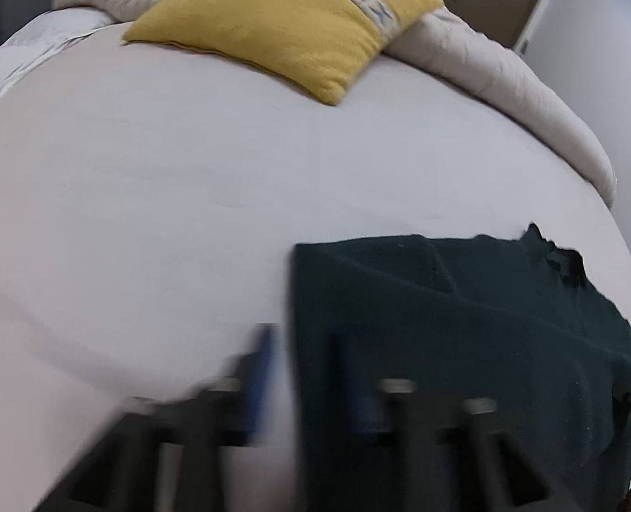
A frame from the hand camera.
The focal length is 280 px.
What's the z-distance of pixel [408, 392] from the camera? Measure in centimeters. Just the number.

7.3

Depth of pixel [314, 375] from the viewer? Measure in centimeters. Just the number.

10.9

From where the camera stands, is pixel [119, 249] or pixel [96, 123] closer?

pixel [119, 249]

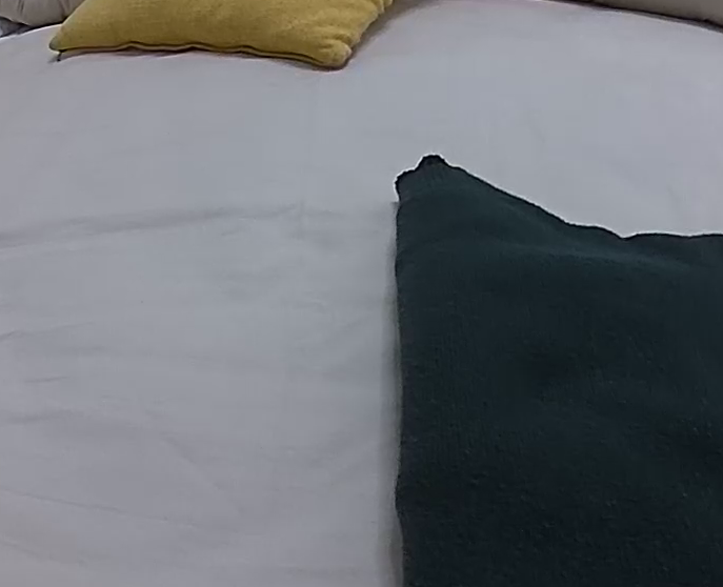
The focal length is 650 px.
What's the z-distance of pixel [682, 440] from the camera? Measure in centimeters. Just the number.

18.3

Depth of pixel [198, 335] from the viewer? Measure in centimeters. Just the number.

29.5

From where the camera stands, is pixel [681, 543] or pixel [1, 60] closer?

pixel [681, 543]

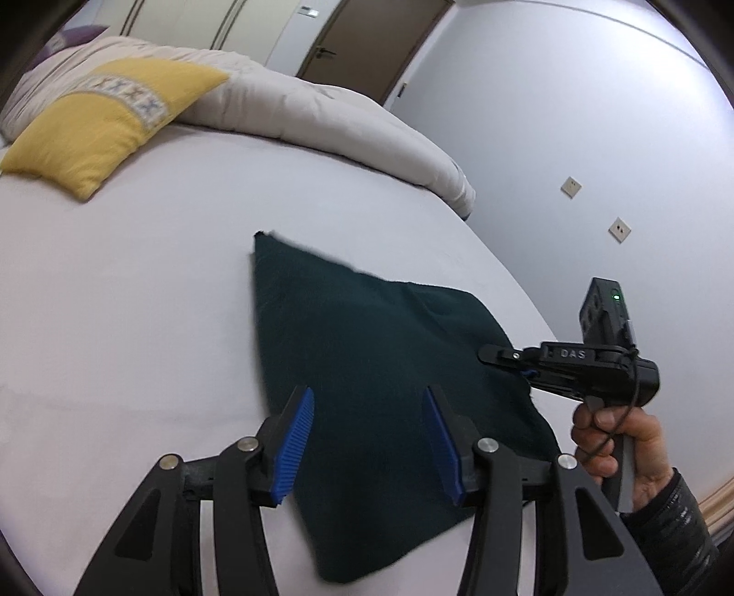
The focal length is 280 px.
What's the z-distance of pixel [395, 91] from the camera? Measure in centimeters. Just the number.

206.3

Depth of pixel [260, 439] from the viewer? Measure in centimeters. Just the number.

8.0

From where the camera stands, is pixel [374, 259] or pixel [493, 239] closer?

pixel [374, 259]

